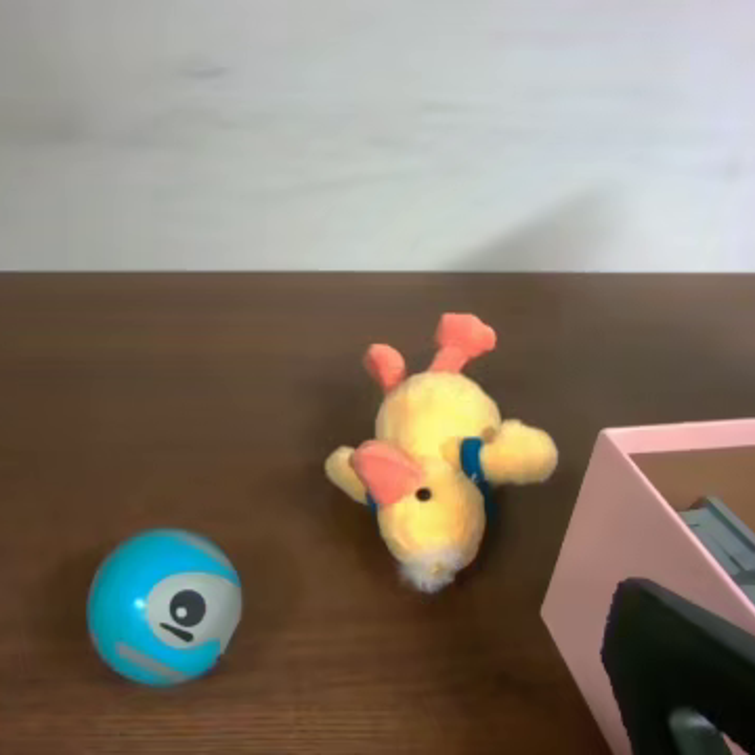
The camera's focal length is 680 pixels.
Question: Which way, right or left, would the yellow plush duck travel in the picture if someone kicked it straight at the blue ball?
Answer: left

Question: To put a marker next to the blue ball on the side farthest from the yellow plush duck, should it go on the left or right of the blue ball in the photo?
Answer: left

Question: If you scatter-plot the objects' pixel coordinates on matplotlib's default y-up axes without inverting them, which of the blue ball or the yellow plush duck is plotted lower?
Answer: the yellow plush duck

